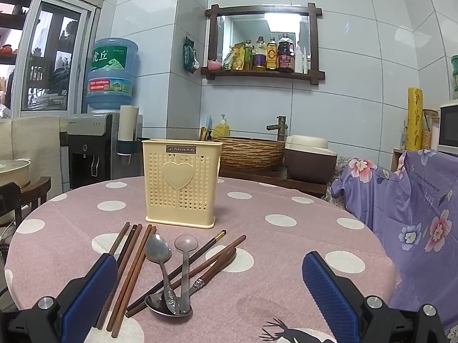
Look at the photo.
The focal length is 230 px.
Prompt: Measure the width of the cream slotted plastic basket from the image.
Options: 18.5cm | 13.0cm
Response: 13.0cm

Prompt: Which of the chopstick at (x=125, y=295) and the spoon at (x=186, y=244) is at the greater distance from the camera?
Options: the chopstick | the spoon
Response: the spoon

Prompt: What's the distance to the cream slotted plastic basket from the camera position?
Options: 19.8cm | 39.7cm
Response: 39.7cm

